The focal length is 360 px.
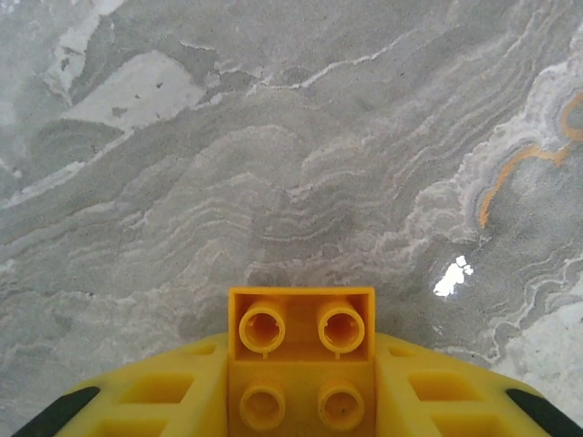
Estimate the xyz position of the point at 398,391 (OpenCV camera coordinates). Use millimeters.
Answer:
(18, 30, 62)

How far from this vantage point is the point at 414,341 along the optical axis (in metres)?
0.095

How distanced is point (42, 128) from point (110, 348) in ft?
0.206

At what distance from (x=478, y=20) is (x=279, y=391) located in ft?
0.351

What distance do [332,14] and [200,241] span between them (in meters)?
0.071

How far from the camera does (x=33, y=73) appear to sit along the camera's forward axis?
0.097m

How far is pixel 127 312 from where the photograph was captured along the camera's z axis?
96mm

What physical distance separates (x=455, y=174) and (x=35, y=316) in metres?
0.120

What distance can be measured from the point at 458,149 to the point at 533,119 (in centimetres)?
2.2

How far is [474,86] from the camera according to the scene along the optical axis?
3.78 inches

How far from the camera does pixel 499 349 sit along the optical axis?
0.095m

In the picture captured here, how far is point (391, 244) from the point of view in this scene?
9.5 cm

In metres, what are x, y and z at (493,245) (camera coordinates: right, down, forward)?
(0.053, 0.007, 0.095)

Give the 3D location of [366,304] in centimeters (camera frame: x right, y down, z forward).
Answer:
(1.6, 1.9, 8.0)

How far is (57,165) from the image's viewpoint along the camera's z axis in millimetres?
97

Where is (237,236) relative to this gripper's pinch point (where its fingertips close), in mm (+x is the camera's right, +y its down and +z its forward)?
(-17, -30, 3)

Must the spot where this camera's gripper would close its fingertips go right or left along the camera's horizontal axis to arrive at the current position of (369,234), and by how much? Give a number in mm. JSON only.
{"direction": "right", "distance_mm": 18}

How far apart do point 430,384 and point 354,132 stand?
0.063 m

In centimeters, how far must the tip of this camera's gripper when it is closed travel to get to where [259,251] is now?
2.9

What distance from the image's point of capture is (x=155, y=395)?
71 mm

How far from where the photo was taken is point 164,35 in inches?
3.82
